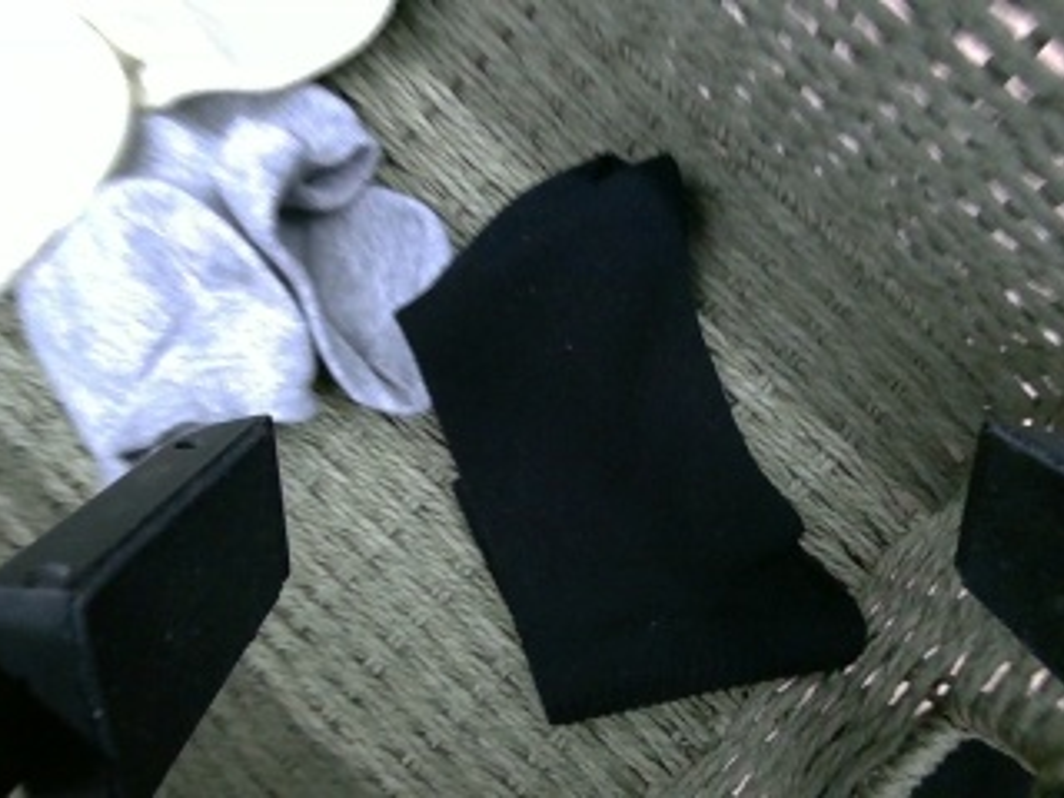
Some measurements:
Query: What's the actual width across the black sock? A rough figure will do.
Result: 77 mm
Query: Depth estimate for the black sock, please. A rough figure will do.
Result: 191 mm
Query: What length does the black sock have? A rough figure will do.
Result: 139 mm
